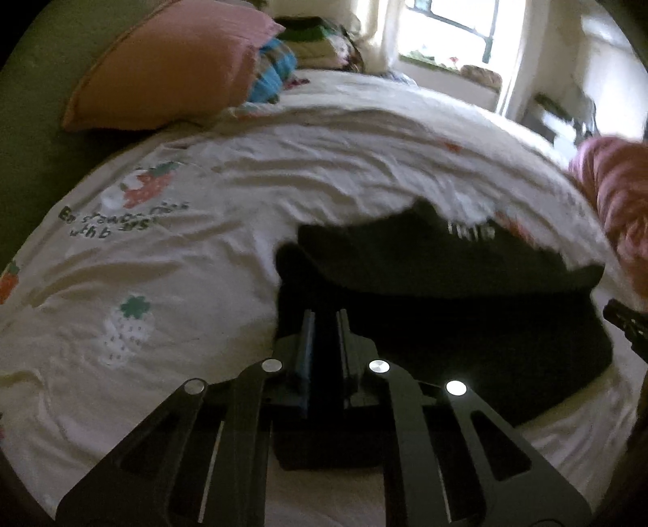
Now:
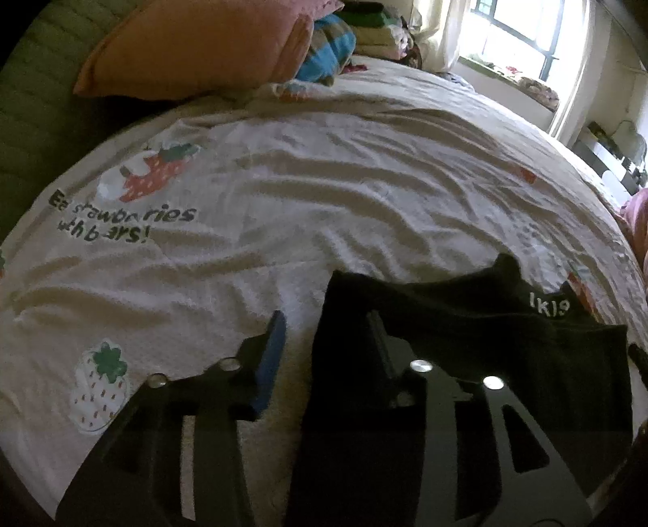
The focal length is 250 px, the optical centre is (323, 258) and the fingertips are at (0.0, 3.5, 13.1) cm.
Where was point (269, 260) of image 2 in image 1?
[246, 223]
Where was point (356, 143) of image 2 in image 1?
[299, 145]
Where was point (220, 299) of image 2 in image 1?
[215, 248]
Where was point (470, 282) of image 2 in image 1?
[390, 220]
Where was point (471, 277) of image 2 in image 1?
[390, 217]
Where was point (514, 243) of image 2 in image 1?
[434, 194]
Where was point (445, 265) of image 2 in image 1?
[370, 212]
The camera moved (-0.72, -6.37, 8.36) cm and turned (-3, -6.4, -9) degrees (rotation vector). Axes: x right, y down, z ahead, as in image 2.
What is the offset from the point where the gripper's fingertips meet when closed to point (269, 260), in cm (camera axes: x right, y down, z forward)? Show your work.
In image 1: (246, 223)
Lens distortion: small
With the camera's turn undone = (246, 223) rotated by (3, 6.4, 9) degrees = (282, 201)
Shift in y = 201 - 260 = -59 px
Pixels from centre = 201 - 258 = -57 px
Depth = (focal length * move down - pixels from centre * move ahead) / shift = (250 * (-6.37) - (-57) * 8.36) / (-59) = (-1592.5 - (-476.52)) / (-59) = -1115.98 / (-59) = 18.9 cm
Right of the camera = (x - centre x) * depth / focal length = (269 - 323) * 18.9 / 250 = -4.1 cm
Down from the camera = (y - centre y) * depth / focal length = (260 - 258) * 18.9 / 250 = 0.2 cm
Offset = (right, down, depth) - fingertips = (-4.1, 0.2, 18.9) - (0.0, 3.5, 13.1) = (-4.1, -3.3, 5.8) cm
Would closing now pinch that exact spot? no
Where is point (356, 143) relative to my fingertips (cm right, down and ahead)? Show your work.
In image 1: (299, 145)
Lens distortion: too large to triangulate
Depth by eye ≈ 29.7 cm
Right of the camera ≈ 4.2 cm
Down from the camera ≈ -14.8 cm
Offset = (right, down, depth) - fingertips = (4.2, -14.8, 29.7) - (0.0, 3.5, 13.1) = (4.2, -18.3, 16.6) cm
Would closing now pinch that exact spot? no
